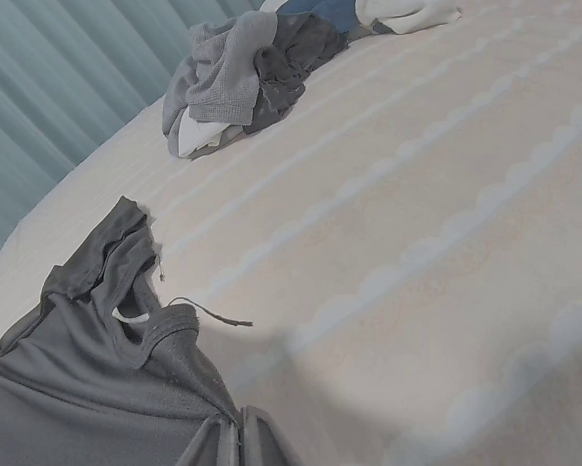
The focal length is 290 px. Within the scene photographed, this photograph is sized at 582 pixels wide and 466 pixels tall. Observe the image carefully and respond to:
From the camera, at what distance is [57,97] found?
3.840 feet

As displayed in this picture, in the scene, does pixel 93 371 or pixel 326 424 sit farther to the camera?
pixel 93 371

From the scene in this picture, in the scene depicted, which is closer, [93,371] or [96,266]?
[93,371]

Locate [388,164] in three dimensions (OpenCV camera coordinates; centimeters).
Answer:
(7.3, -5.1, 21.5)

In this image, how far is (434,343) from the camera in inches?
4.79

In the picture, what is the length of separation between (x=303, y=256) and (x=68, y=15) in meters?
1.714

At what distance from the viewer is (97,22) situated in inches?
41.61

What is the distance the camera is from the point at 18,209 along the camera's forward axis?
1.383 meters

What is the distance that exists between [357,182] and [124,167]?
55.5 centimetres

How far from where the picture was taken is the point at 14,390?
0.183 meters

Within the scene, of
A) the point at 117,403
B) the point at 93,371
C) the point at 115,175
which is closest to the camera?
the point at 117,403

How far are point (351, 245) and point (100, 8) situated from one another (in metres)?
1.672

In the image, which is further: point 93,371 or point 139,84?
point 139,84

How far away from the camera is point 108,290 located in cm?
23.2

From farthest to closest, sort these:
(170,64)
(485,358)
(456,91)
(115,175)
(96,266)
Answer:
(170,64)
(115,175)
(96,266)
(456,91)
(485,358)

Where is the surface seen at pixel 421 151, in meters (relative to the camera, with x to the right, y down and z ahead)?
(0.097, -0.060, 0.209)

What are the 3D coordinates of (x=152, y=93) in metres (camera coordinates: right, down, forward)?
(-0.701, -0.763, 1.364)

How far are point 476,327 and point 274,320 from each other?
10.4 cm

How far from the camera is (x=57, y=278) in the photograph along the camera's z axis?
28.7 centimetres

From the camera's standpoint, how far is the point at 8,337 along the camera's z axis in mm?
285

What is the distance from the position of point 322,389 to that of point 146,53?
1.657 metres

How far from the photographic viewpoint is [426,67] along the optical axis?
29.3 cm
